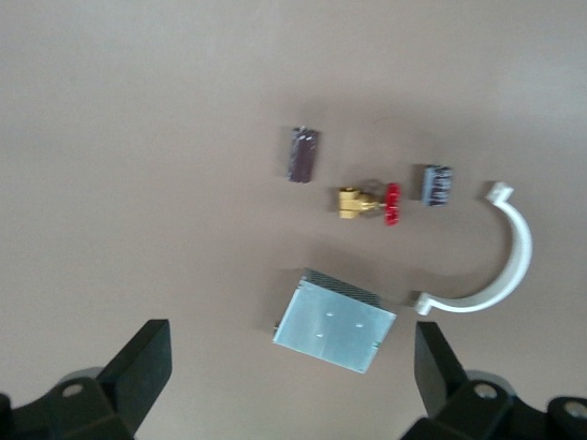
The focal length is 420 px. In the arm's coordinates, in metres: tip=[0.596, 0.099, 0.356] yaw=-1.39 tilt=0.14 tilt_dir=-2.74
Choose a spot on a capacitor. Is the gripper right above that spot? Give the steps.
Capacitor: pixel (304, 155)
Spot straight below the gripper: (300, 175)
Error right in the image ≈ 0.005 m
Error up in the image ≈ 0.023 m
Image right, in the arm's axes = (cos(yaw), sin(yaw)) = (cos(-1.39), sin(-1.39)) = (0.180, -0.984)
Image up, in the arm's axes = (-sin(yaw), cos(yaw)) = (0.984, 0.180)
Move = error right × image right + error up × image up = 0.005 × (0.180, -0.984) + 0.023 × (0.984, 0.180) = (0.024, -0.001) m
Target = tip + move = (0.596, 0.099) + (0.024, -0.001) = (0.620, 0.098) m
Distance to move = √(0.024² + (-0.001)²) = 0.024 m
Lined up (within 0.02 m)? 0.024 ≥ 0.02, so no
